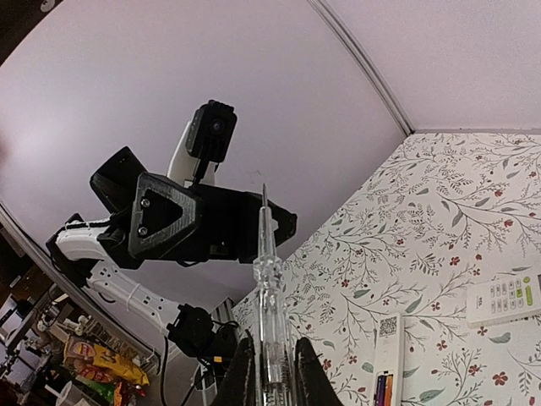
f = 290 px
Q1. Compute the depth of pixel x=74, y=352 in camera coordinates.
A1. 58.1 cm

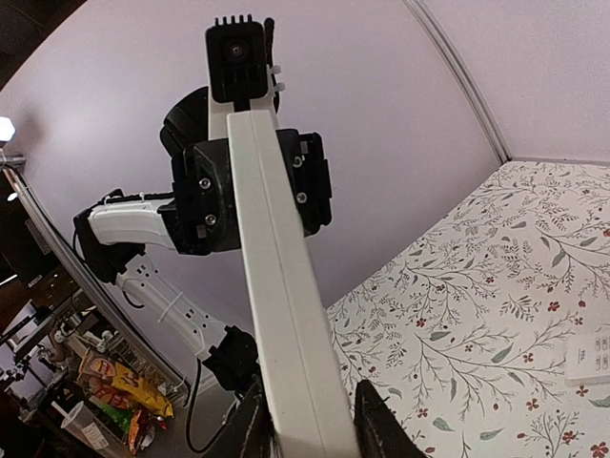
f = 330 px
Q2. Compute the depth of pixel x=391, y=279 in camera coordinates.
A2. 63.1 cm

